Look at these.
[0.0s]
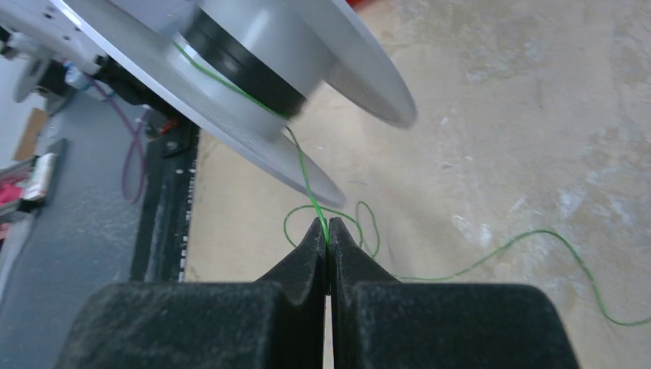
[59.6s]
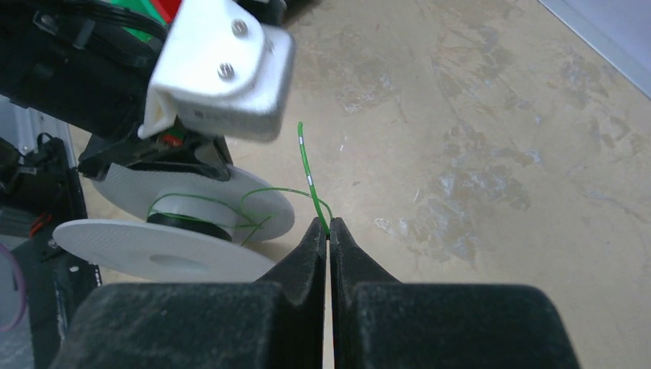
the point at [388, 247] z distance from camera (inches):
15.1
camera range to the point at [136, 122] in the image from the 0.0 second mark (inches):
25.5
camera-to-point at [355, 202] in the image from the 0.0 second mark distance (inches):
14.7
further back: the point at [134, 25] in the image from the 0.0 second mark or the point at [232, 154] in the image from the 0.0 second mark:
point at [232, 154] in the image from the 0.0 second mark
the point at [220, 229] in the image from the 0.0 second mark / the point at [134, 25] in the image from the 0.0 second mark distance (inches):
12.6
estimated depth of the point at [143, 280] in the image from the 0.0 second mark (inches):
19.2
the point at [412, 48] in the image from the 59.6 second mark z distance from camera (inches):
18.0
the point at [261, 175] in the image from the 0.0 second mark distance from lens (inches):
17.9
